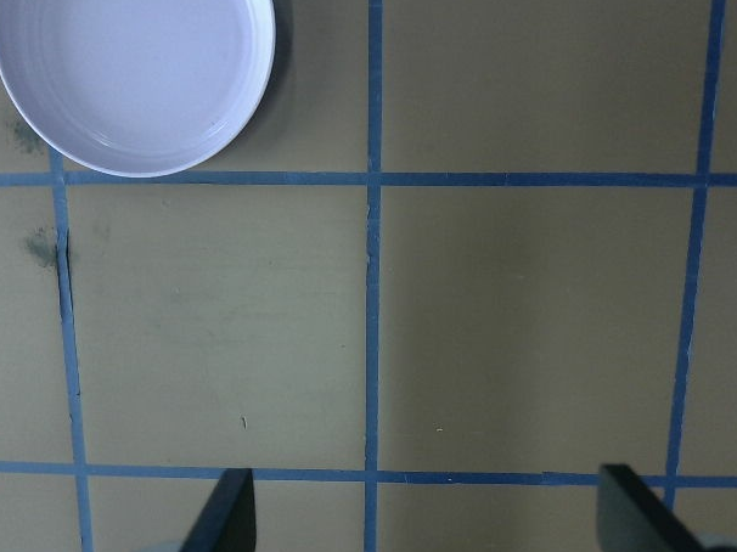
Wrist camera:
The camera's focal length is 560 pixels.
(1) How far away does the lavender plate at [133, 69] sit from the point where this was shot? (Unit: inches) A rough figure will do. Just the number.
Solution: 16
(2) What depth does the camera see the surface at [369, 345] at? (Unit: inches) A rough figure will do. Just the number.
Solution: 17
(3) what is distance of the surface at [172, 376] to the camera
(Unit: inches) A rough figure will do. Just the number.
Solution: 18
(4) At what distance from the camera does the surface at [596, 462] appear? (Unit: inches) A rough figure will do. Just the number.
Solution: 17
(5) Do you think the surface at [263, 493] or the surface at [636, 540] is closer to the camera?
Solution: surface at [636, 540]
